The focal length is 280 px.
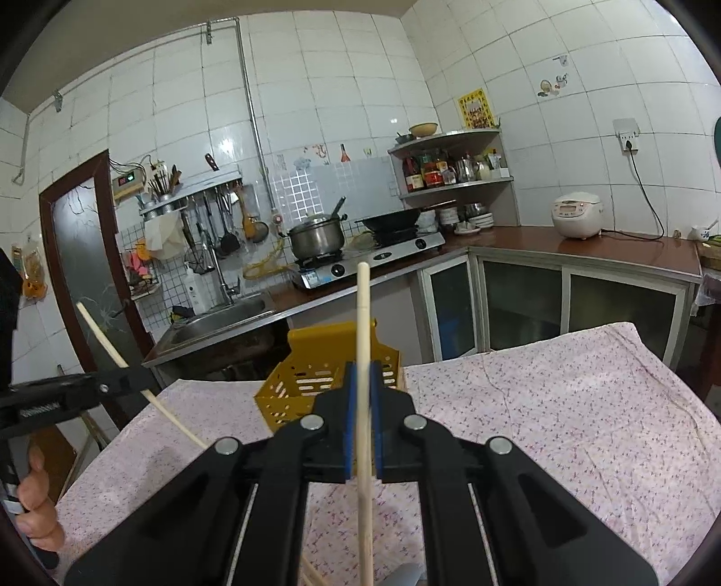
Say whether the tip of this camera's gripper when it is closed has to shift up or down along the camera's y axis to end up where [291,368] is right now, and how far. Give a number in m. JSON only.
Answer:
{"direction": "down", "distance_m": 0.053}

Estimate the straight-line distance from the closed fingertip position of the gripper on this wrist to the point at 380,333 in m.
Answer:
1.115

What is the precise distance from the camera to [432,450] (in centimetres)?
6.7

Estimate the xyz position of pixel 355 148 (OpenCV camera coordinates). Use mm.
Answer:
(-37, -911, 1545)

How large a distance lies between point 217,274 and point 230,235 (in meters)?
0.247

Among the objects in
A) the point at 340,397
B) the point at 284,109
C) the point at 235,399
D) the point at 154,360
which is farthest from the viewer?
the point at 284,109

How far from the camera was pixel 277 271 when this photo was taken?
146.7 centimetres

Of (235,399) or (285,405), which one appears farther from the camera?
(235,399)

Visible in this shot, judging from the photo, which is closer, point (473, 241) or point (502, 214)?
point (473, 241)

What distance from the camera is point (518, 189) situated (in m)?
1.416

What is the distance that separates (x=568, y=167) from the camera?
105.1 cm

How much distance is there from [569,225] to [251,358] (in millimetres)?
1434

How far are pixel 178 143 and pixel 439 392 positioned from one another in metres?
1.659

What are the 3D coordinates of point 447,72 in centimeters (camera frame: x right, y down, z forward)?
(61.5, -159.6, 143.5)

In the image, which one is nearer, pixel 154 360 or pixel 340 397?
pixel 340 397

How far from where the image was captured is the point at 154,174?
1.050m

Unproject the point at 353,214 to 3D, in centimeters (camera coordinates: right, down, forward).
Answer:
(-4.9, -48.7, 161.8)

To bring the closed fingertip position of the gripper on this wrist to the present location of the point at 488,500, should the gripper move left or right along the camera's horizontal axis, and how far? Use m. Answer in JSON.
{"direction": "right", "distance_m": 0.032}

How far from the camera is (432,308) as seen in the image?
1.247 metres

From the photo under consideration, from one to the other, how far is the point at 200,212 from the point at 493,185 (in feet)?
5.784

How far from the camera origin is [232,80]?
1.139 metres

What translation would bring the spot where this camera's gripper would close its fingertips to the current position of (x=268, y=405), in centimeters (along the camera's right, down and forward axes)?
(-9.7, 7.6, 13.0)

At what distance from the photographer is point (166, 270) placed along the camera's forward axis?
1.226 metres

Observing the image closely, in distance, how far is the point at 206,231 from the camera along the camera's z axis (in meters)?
1.107

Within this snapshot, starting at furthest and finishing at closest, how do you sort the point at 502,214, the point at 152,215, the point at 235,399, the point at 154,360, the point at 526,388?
the point at 502,214 → the point at 152,215 → the point at 154,360 → the point at 235,399 → the point at 526,388

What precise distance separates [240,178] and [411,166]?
103.1 centimetres
